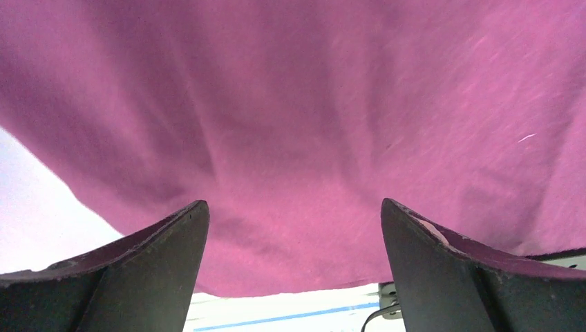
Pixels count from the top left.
farther from viewpoint the spot at pixel [109, 36] vs the spot at pixel [290, 142]: the spot at pixel [290, 142]
farther from viewpoint the spot at pixel [502, 288] vs the cloth near [290, 104]: the cloth near [290, 104]
farther from viewpoint the spot at pixel [320, 58] vs the spot at pixel [193, 154]: the spot at pixel [193, 154]
line length the cloth near [290, 104] to the spot at pixel [109, 36]: 7.8 centimeters
direct distance the spot at pixel [391, 243]–the spot at pixel [320, 58]: 8.6 centimeters
